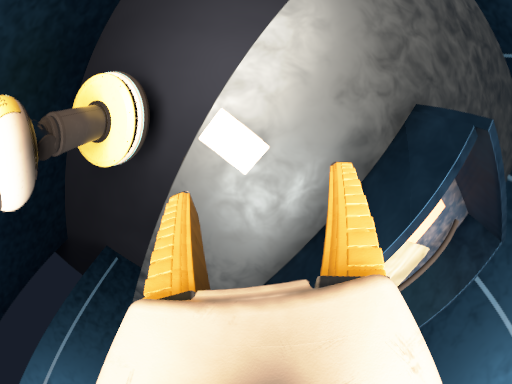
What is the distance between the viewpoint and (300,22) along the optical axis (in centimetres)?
24.9

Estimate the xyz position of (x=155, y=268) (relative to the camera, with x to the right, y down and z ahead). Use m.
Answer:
(-0.047, 0.036, 0.078)

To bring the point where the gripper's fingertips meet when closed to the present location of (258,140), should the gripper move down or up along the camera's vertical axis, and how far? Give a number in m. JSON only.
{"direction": "up", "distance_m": 0.089}

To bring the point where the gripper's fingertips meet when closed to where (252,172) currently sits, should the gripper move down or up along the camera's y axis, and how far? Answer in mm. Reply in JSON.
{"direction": "up", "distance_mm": 36}

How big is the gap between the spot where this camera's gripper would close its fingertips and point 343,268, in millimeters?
115

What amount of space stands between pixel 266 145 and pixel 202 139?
0.379 feet

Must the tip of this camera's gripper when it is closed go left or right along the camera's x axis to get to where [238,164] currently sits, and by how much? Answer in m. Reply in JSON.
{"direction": "left", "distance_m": 0.036}

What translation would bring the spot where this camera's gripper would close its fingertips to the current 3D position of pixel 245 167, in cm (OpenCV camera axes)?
(-2.3, -4.4, 19.1)

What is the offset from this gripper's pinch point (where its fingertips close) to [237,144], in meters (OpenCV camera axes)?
(-0.037, -0.083, 0.172)

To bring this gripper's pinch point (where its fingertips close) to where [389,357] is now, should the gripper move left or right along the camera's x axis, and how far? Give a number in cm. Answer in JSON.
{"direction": "right", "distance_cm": 2.2}

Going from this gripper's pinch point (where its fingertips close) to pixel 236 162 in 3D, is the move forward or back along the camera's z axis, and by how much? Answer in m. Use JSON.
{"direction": "forward", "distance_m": 0.187}

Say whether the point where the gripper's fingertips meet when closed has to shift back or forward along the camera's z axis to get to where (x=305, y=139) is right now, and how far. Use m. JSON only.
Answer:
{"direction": "forward", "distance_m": 0.175}

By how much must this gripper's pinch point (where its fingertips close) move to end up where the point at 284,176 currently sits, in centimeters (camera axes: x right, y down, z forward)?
(5.1, -2.9, 20.7)

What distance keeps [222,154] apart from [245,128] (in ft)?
0.21

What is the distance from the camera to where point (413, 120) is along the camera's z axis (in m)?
0.29

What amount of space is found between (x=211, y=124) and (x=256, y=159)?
0.10 metres

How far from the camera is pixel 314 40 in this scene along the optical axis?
263 mm

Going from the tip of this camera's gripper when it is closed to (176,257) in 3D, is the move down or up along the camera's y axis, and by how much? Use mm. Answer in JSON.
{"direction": "down", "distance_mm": 32}

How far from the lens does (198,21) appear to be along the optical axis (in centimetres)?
68.4

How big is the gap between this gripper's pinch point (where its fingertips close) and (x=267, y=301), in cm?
12.6
